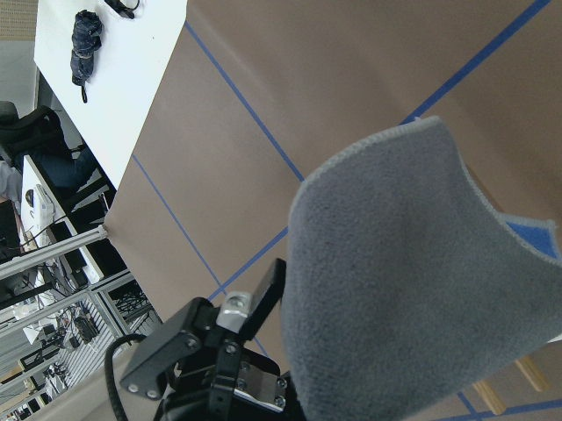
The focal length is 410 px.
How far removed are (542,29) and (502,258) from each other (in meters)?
0.28

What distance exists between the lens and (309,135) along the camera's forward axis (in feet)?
2.05

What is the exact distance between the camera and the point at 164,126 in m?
0.88

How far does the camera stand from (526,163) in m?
0.44

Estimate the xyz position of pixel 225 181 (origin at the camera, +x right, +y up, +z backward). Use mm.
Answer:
(-113, 56, -804)

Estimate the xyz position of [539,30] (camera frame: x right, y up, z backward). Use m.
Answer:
(0.251, 0.175, -0.394)

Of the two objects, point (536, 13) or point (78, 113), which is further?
point (78, 113)

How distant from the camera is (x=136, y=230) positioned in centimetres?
115.0

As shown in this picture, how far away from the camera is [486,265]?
241 mm

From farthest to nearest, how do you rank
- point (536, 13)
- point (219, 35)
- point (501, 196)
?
point (219, 35) → point (501, 196) → point (536, 13)

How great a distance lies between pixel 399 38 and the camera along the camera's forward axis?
1.592 feet

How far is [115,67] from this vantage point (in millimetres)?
1117

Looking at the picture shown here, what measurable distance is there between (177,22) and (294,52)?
42.6cm

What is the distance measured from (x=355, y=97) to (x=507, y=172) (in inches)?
8.33

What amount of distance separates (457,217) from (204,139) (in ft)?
2.06

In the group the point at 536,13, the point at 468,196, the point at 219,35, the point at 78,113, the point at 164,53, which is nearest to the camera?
the point at 468,196

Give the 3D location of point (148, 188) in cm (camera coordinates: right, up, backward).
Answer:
(-33.3, 5.3, -101.6)

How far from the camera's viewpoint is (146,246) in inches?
45.01

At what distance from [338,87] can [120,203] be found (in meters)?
0.81

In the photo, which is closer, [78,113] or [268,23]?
[268,23]

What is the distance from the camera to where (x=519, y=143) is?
17.35 inches

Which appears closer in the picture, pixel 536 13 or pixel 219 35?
pixel 536 13

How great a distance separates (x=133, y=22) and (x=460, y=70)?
32.74 inches
